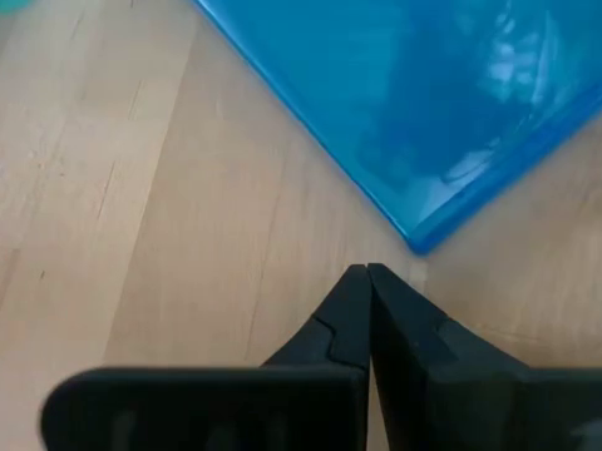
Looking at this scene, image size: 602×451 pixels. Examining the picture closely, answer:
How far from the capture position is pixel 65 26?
0.483 ft

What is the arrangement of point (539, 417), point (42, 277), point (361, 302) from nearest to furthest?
point (539, 417) → point (361, 302) → point (42, 277)

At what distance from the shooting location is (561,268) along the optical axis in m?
0.086

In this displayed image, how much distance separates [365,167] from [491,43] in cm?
4.6

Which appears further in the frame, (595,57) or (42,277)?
(42,277)

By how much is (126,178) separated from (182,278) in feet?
0.117

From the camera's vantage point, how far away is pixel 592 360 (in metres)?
0.082

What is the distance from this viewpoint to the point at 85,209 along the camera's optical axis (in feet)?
0.404

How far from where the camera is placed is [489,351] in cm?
6.1

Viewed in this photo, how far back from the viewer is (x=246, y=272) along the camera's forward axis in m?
0.106

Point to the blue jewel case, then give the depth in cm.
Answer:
[467, 102], 10.1 cm

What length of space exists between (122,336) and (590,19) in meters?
0.145

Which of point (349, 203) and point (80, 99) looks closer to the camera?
point (349, 203)

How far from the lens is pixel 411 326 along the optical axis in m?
0.070

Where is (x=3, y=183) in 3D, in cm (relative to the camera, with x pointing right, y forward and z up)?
(-9.7, 13.7, 1.4)

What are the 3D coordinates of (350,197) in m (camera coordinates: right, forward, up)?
(0.013, 0.102, 0.007)

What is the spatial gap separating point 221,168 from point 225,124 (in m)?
0.013

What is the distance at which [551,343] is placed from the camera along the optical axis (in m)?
0.085
